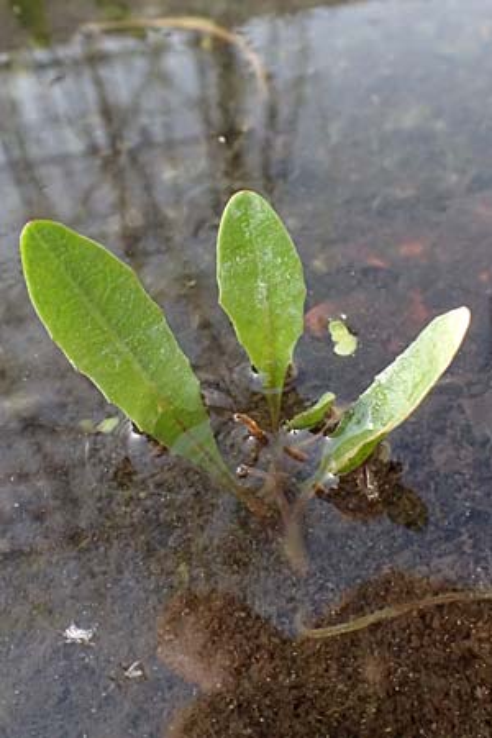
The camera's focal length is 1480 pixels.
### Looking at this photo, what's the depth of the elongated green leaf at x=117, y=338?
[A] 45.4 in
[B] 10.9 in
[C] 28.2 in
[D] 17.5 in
B

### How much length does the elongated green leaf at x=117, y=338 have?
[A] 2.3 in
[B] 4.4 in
A

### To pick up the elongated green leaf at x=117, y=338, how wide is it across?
0.7 in

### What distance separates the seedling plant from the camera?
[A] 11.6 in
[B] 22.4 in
A

